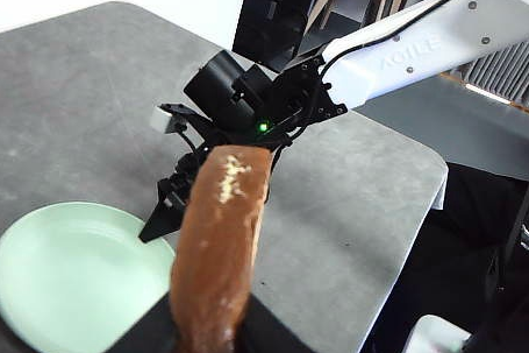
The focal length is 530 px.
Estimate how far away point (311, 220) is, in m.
0.732
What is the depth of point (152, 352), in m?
0.093
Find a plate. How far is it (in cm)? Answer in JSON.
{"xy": [76, 277], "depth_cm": 56.7}
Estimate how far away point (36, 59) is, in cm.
90.4
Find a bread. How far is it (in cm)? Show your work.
Pixel: (217, 242)
Opposite edges: (170, 288), (246, 300)
Span in the image = √((246 - 170)² + (300 - 288)²) = 77 px
Physical span ≈ 1.5 cm
Depth = focal length × physical span / span in the image = 530 × 1.5 / 77 = 10.3 cm
